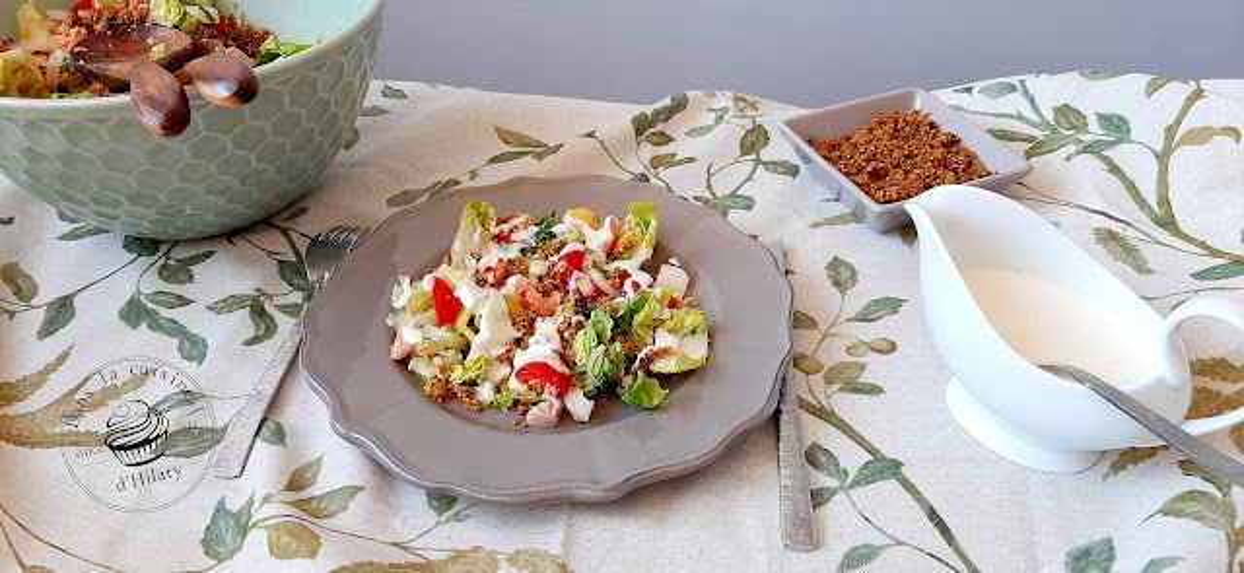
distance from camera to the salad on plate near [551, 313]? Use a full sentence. The camera is separated from the salad on plate near [551, 313] by 91.5 centimeters.
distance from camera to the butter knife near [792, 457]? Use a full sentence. The camera is separated from the butter knife near [792, 457] by 86.8 centimeters.
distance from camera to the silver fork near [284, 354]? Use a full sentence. The camera is separated from the silver fork near [284, 354] by 93.4 centimeters.
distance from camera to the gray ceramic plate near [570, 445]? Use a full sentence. The camera is separated from the gray ceramic plate near [570, 445] by 85.1 centimeters.
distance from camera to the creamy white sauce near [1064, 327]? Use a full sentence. The camera is separated from the creamy white sauce near [1064, 327] by 88.3 centimeters.
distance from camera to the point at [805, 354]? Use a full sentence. The camera is separated from the point at [805, 354] by 94.2 centimeters.
